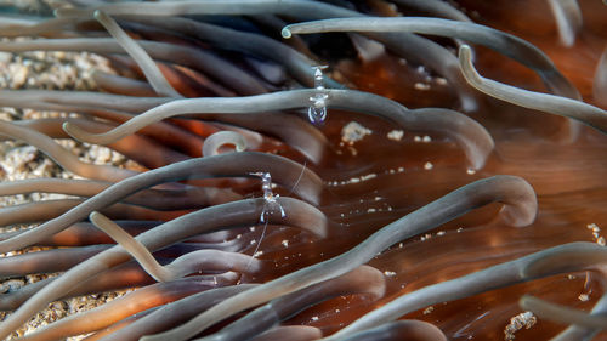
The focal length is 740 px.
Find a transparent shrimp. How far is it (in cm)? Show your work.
Location: (318, 98)
Endpoints: (317, 123), (321, 66)
Span in the image = sqrt((321 - 317)^2 + (123 - 66)^2) = 57 px
Physical span: about 1.8 cm
Distance = focal length * physical span / span in the image = 740 * 1.8 / 57 = 23.4 cm
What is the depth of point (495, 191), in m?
0.207
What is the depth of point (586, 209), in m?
0.226
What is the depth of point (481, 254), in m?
0.220
